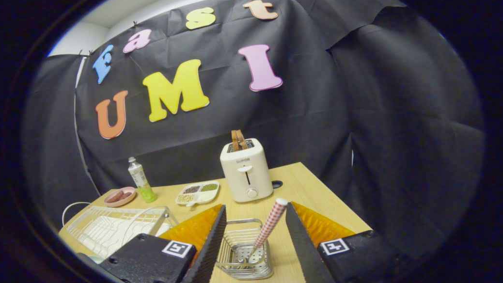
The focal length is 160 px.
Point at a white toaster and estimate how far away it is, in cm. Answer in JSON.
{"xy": [243, 163], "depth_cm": 39.4}
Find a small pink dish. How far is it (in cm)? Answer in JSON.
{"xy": [127, 190], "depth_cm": 57.1}
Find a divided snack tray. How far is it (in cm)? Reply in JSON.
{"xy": [203, 197], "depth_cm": 47.5}
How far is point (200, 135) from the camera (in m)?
0.711
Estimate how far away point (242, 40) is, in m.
0.643
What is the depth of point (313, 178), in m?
0.487
